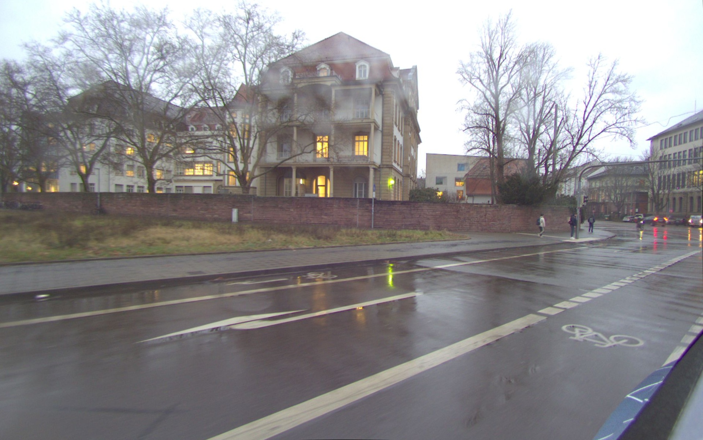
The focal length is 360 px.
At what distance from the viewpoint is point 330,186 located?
3964 centimetres

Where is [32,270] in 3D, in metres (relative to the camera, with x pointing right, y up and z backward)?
(-6.79, -1.12, -7.86)

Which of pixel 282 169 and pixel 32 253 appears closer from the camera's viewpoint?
pixel 32 253

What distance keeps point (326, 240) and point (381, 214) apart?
13617mm

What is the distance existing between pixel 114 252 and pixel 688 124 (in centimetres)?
10075

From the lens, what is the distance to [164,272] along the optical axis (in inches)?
324

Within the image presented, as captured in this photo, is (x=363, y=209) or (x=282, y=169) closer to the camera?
(x=363, y=209)

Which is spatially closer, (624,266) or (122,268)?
(122,268)

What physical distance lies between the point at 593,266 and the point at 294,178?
32843 millimetres

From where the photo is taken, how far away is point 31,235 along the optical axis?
11694mm

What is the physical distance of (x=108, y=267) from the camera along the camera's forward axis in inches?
336

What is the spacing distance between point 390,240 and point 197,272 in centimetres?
993

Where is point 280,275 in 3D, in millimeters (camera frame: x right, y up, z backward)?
(-1652, -1418, -9039)

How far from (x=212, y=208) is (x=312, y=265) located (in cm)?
2466

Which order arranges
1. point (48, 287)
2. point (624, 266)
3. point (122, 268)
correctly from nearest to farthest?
point (48, 287)
point (122, 268)
point (624, 266)

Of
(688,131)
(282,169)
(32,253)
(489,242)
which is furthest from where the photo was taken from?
(688,131)

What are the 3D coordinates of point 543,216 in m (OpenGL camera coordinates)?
(14.31, -0.08, -26.40)

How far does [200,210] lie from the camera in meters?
32.8

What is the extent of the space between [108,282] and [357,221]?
2254 cm

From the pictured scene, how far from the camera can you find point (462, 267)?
10.8m

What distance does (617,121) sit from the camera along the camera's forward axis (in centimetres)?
2920

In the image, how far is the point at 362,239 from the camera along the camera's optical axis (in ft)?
53.8

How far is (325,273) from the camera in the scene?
9.50m
